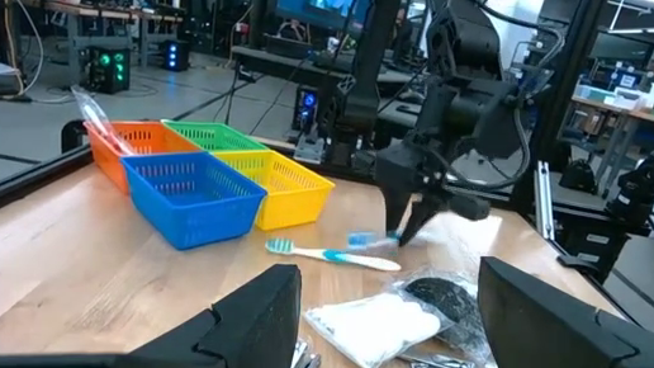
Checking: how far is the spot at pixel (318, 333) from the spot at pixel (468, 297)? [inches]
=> approximately 6.3 inches
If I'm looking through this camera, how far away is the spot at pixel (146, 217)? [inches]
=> approximately 19.4 inches
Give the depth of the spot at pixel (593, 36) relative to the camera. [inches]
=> approximately 27.2 inches
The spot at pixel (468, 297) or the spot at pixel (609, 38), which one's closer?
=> the spot at pixel (468, 297)
